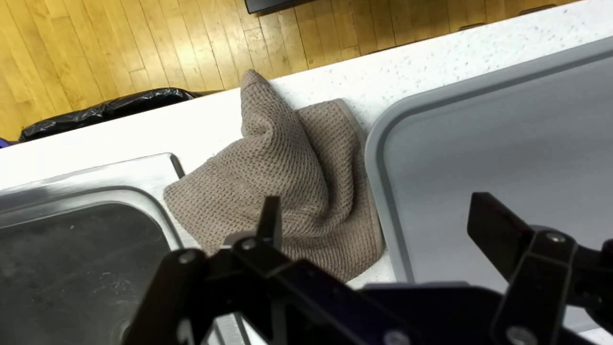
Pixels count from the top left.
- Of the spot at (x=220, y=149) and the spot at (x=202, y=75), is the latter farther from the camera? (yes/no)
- Yes.
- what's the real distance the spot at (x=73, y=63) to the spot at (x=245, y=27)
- Approx. 0.59 meters.
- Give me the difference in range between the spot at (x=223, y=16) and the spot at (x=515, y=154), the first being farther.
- Approx. 0.78 meters.
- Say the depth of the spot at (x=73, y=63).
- Approx. 1.17 meters.
